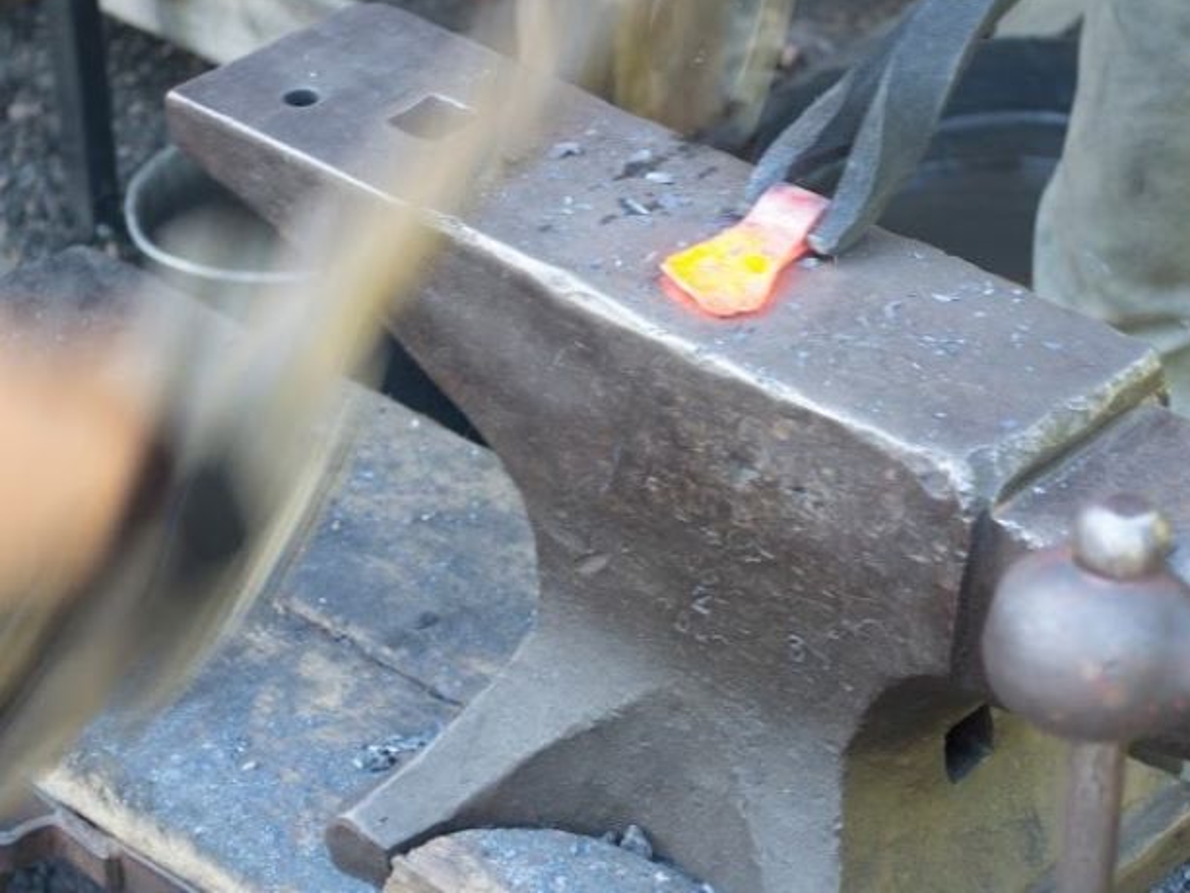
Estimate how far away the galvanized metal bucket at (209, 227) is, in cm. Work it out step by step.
Edges: (146, 160), (289, 281)
Real size ≈ 23.1 cm
Size in pixels = sqrt((289 - 146)^2 + (281 - 160)^2) = 187 px
Focal length ≈ 2430 px
Depth = focal length * real size / size in pixels = 2430 * 23.1 / 187 = 300.2 cm
